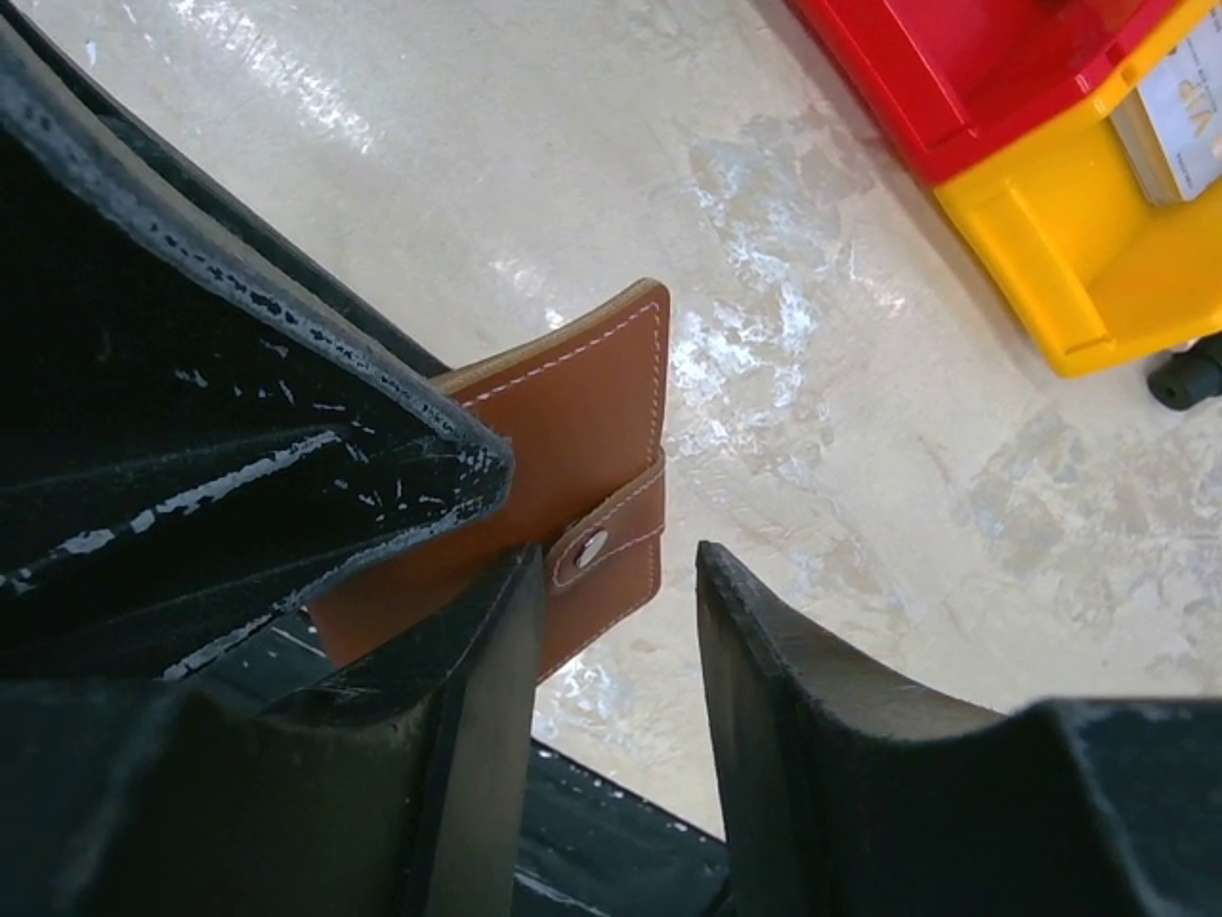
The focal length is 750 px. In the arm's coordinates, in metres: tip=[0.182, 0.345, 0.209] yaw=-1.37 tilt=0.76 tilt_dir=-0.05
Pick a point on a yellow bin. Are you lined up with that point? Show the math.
Yellow bin: at (1110, 276)
Where the gripper would land if it went straight down: (612, 552)
Offset right in the image ≈ 0.298 m
Offset up in the image ≈ 0.083 m
Image right, in the arm's axes = (cos(yaw), sin(yaw)) = (cos(-1.37), sin(-1.37)) = (0.199, -0.980)
Image up, in the arm's axes = (-sin(yaw), cos(yaw)) = (0.980, 0.199)
Move = offset right * image right + offset up * image up = 0.298 * (0.199, -0.980) + 0.083 * (0.980, 0.199) = (0.141, -0.276) m
Target = tip + move = (0.182, 0.345) + (0.141, -0.276) = (0.323, 0.069) m
Distance to move = sqrt(0.141^2 + (-0.276)^2) = 0.310 m
Lined up (within 0.02 m)? 0.310 >= 0.02, so no
